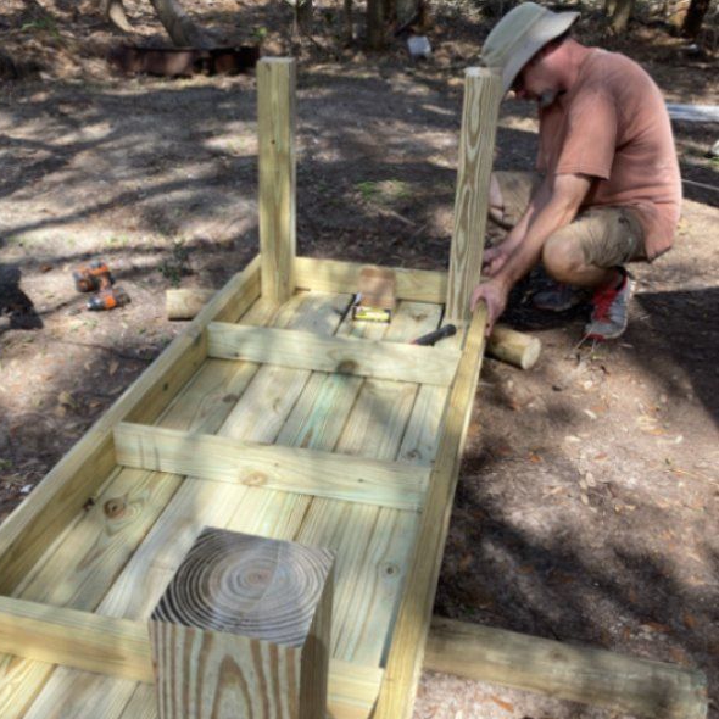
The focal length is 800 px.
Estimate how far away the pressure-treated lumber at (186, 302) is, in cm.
496.9
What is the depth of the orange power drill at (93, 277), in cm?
546.9
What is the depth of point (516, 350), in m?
4.512
